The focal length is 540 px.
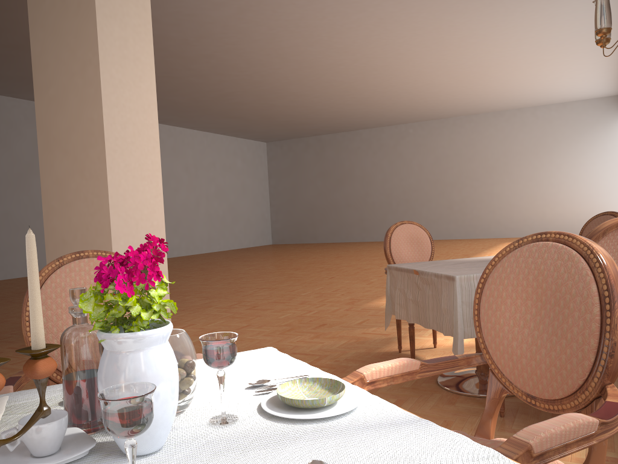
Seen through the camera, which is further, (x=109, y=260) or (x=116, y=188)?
(x=116, y=188)

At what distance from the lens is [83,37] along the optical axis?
463 cm

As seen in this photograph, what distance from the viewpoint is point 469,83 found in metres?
12.9

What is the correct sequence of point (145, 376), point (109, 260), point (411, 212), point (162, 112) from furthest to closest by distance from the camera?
1. point (411, 212)
2. point (162, 112)
3. point (109, 260)
4. point (145, 376)

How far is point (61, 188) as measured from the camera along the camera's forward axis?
16.0ft

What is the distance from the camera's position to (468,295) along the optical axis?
101 inches

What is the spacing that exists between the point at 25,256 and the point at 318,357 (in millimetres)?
10502

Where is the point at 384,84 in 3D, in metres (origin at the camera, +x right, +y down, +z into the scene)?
(1.76, -3.61, 12.53)

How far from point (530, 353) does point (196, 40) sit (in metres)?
8.69

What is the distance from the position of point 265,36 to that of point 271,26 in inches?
17.7

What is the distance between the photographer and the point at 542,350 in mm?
1203

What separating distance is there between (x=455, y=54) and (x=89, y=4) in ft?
25.2

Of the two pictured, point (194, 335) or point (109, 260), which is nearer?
point (109, 260)

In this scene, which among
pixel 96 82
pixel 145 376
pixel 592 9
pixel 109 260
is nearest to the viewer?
pixel 145 376

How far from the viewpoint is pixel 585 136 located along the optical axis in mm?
15771

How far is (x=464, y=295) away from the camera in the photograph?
8.39 feet

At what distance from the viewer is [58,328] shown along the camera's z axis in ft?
4.99

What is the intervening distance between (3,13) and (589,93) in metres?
14.2

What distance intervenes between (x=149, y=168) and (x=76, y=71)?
1.03m

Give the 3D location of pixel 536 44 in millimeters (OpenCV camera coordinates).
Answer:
(4269, -3643, 10056)

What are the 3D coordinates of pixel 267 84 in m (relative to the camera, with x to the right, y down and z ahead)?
(-0.92, -3.44, 11.94)

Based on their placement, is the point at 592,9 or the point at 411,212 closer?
the point at 592,9

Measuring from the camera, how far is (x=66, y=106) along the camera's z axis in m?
4.78
